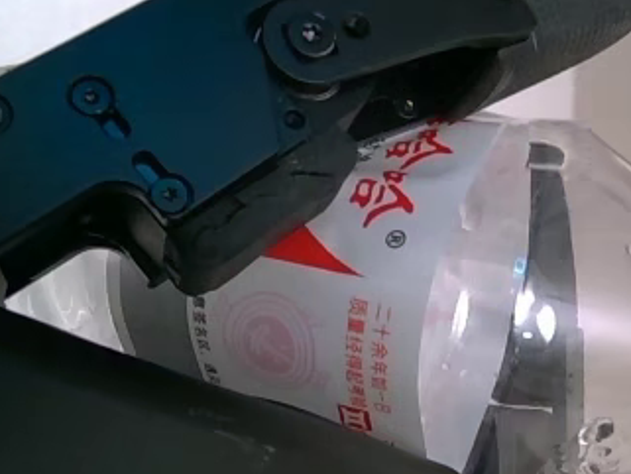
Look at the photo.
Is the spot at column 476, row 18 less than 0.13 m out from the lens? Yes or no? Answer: Yes.
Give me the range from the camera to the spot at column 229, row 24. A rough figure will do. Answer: That's 8 cm.
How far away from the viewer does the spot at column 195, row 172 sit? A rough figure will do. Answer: The depth is 8 cm.
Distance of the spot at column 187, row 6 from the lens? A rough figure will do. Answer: Around 8 cm.
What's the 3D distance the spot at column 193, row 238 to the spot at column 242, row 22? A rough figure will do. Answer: About 2 cm apart.
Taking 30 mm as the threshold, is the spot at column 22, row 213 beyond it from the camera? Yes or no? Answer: Yes.
